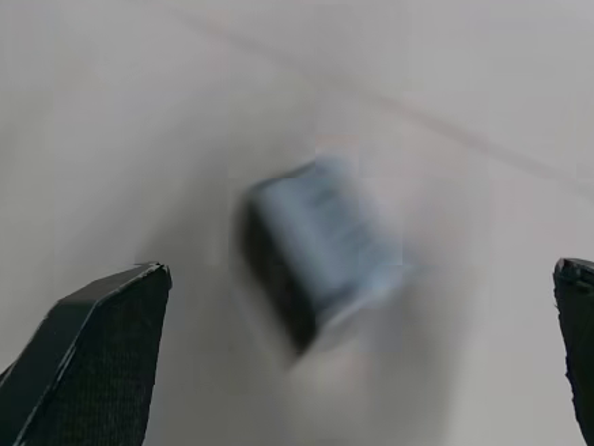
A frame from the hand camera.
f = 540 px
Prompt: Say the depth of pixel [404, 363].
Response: 15.1 cm

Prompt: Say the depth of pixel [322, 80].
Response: 21.3 cm

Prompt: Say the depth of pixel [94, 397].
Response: 6.9 cm

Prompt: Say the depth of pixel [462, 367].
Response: 15.0 cm

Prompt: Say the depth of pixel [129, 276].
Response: 9.0 cm

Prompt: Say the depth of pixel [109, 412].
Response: 7.2 cm

